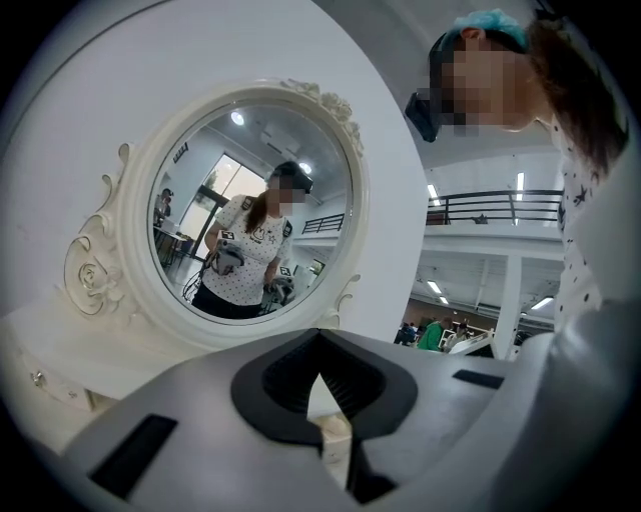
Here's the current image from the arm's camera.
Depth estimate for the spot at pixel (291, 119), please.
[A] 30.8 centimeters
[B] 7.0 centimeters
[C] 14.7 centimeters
[A]
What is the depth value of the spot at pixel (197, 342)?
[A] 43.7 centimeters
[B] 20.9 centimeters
[B]
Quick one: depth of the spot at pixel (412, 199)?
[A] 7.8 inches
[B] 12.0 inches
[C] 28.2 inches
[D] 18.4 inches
[C]
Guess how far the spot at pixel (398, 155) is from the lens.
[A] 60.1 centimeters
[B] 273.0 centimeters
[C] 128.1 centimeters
[A]
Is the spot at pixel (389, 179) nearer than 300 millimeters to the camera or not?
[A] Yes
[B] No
[B]
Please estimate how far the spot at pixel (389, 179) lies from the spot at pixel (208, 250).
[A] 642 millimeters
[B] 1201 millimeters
[A]
